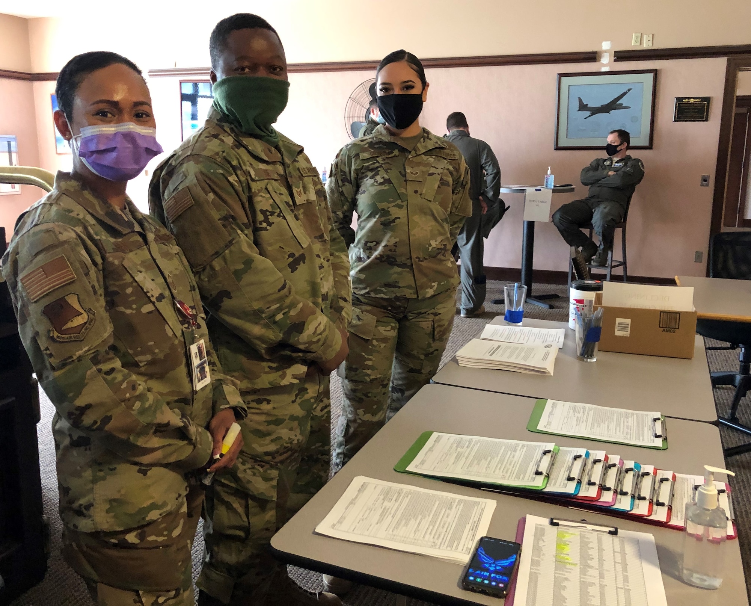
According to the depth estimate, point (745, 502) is 2.78 m from the camera.
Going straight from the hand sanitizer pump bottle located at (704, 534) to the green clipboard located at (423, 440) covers 0.59 m.
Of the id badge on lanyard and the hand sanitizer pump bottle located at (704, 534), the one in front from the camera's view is the hand sanitizer pump bottle.
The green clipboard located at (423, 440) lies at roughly 1.81 m from the camera.
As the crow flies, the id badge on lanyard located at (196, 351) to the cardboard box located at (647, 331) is 1.24 m.
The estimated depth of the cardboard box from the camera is 2.38 m.
